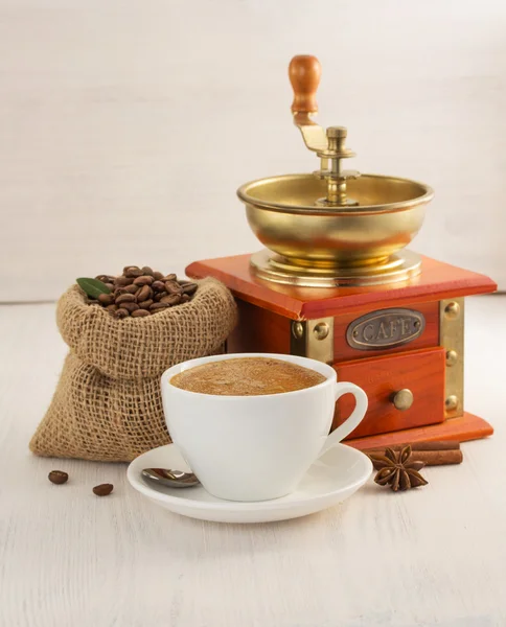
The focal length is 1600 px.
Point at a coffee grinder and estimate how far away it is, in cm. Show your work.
Location: (352, 287)
Edge pixels: (290, 65), (437, 438)
Span in the image = sqrt((437 - 290)^2 + (438 - 65)^2) = 401 px
Real span ≈ 26.3 cm
Depth = focal length * real span / span in the image = 1600 * 26.3 / 401 = 104.9 cm
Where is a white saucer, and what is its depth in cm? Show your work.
Location: (294, 505)
Edge pixels: (135, 488), (365, 482)
Span in the image = sqrt((365 - 135)^2 + (488 - 482)^2) = 230 px
Real span ≈ 13.3 cm
Depth = focal length * real span / span in the image = 1600 * 13.3 / 230 = 92.5 cm
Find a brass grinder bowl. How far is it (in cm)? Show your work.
Location: (336, 226)
Edge pixels: (248, 217), (421, 219)
Span in the image = sqrt((421 - 248)^2 + (219 - 217)^2) = 173 px
Real span ≈ 11.3 cm
Depth = focal length * real span / span in the image = 1600 * 11.3 / 173 = 104.5 cm
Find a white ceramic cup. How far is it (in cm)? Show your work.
Location: (255, 431)
Edge pixels: (174, 441), (362, 418)
Span in the image = sqrt((362 - 174)^2 + (441 - 418)^2) = 189 px
Real span ≈ 10.8 cm
Depth = focal length * real span / span in the image = 1600 * 10.8 / 189 = 91.4 cm
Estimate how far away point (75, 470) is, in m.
1.023
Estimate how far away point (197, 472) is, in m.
0.929
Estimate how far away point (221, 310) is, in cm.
102.6
